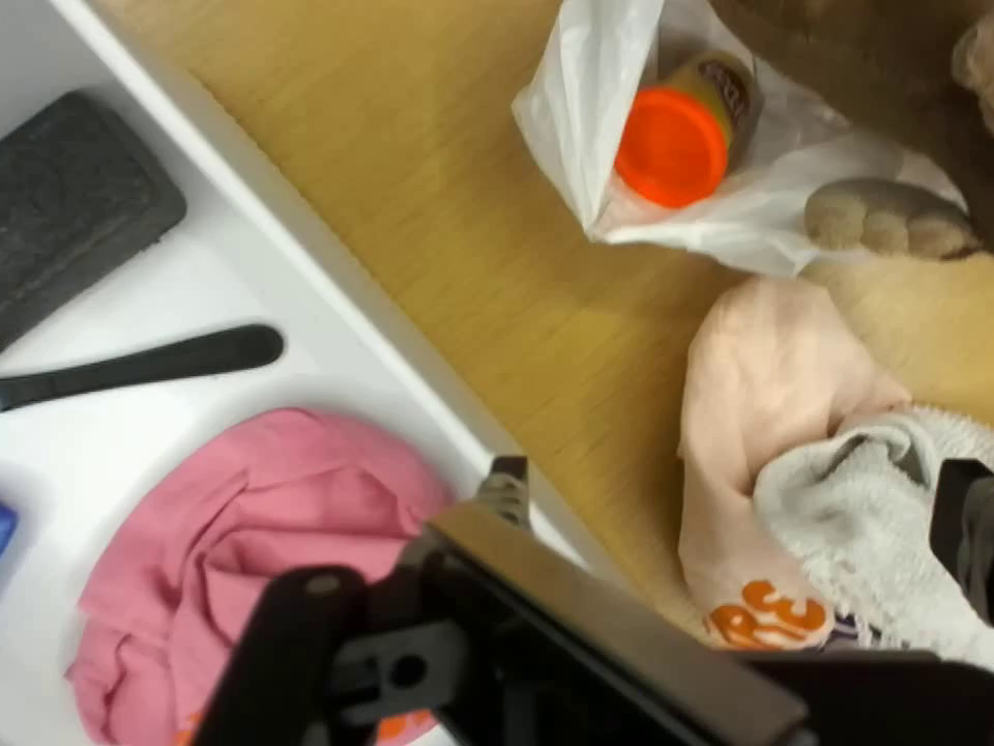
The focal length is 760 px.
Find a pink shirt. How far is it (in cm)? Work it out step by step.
Location: (267, 528)
Edge pixels: (72, 687), (392, 432)
Size in pixels = sqrt((392 - 72)^2 + (687 - 432)^2) = 409 px
Physical size: about 17.8 cm
Depth = focal length * physical size / size in pixels = 760 * 17.8 / 409 = 33.1 cm
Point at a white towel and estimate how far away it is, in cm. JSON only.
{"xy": [878, 508], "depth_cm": 33.8}
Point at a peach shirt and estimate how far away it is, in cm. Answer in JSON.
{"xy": [754, 374], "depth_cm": 34.1}
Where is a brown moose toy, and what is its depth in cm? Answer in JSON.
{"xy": [919, 94], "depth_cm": 23.5}
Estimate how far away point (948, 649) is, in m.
0.359
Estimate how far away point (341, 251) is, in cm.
30.0
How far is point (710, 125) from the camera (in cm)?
28.9
